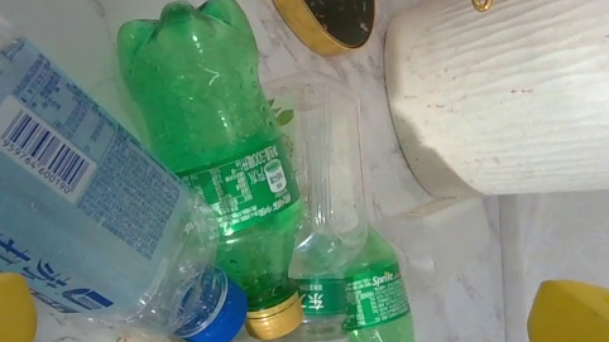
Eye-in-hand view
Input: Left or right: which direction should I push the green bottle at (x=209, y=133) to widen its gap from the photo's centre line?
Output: Left
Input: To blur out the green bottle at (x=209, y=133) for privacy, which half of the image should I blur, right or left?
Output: Left
